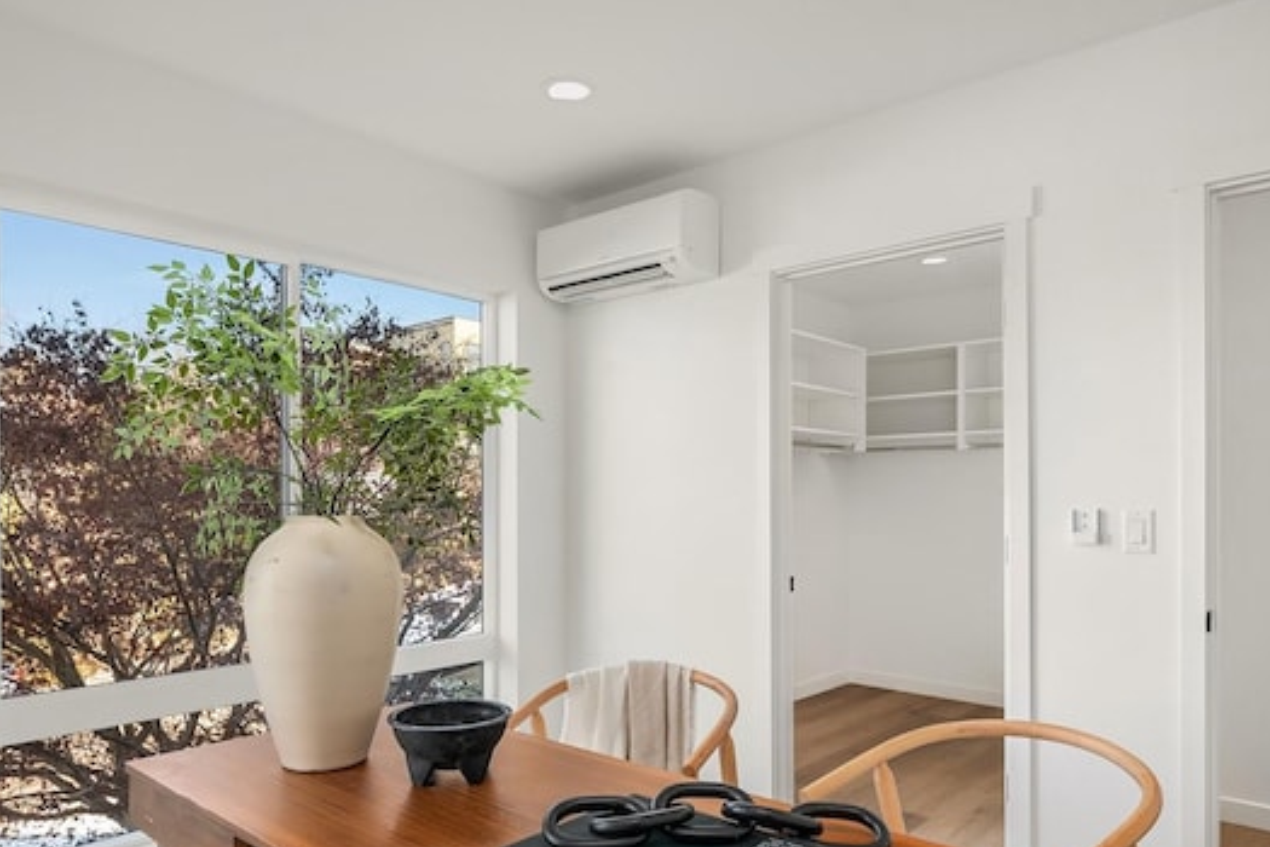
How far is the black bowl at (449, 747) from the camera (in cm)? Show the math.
Endpoints: (387, 720), (509, 720)
True size ≈ 18.8 cm
Size in the image = 509 - 387 = 122 px
Focal length ≈ 890 px
Depth = focal length * true size / size in the image = 890 * 18.8 / 122 = 137.1 cm
